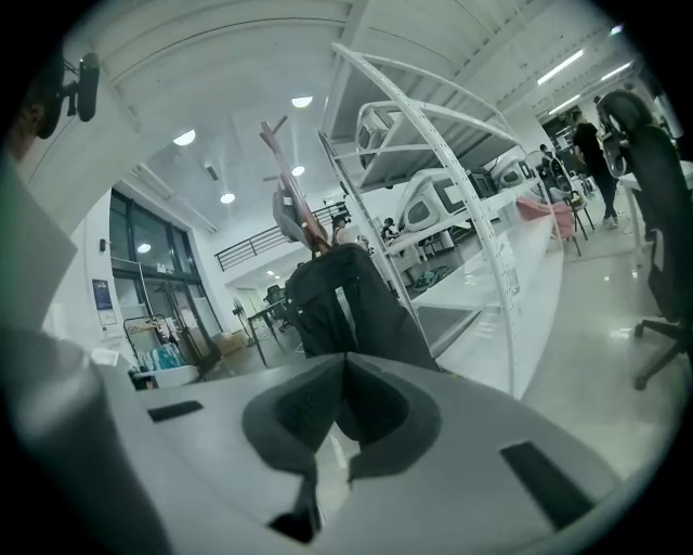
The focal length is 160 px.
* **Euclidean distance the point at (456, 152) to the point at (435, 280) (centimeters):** 158.9
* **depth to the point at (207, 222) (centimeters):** 501.6
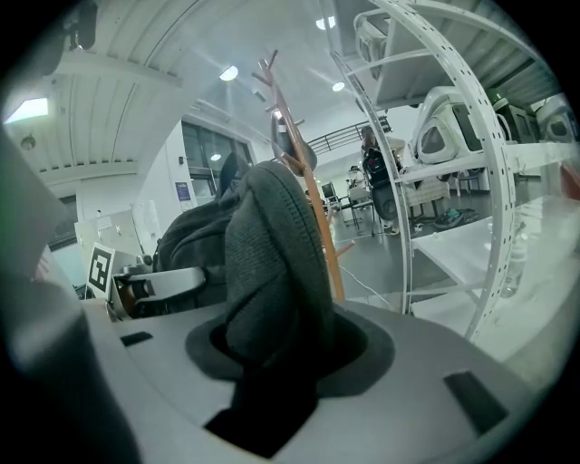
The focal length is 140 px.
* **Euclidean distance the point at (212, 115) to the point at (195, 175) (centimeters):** 236.6
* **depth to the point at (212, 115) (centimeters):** 343.9
